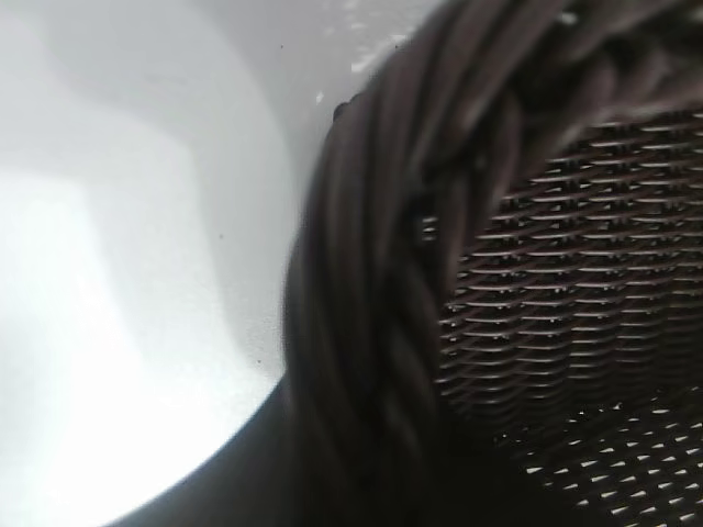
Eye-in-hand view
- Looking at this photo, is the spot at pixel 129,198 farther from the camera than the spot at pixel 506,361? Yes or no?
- no
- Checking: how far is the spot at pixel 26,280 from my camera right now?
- 161 mm
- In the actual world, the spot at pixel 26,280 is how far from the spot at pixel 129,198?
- 37 mm
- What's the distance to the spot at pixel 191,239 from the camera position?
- 168 mm
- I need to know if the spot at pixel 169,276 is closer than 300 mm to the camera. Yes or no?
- yes
